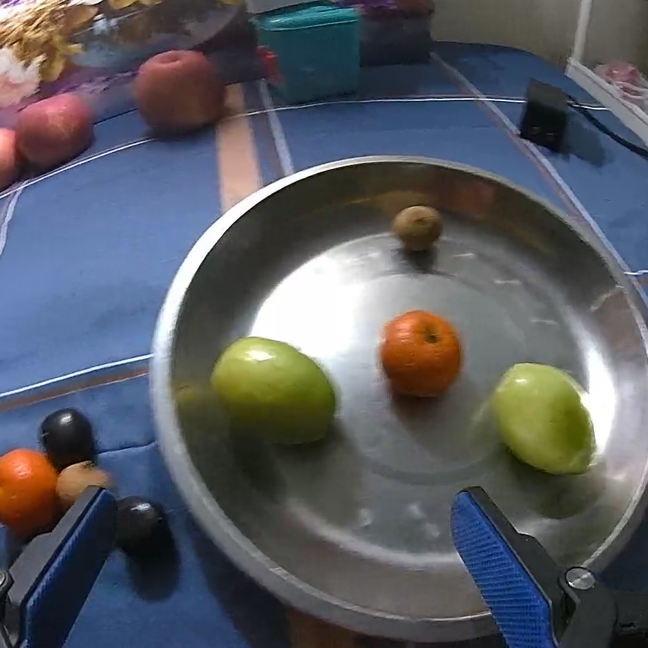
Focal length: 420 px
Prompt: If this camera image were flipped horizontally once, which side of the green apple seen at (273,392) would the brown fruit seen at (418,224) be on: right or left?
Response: left

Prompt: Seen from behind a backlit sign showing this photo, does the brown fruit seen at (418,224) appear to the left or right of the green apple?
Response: left

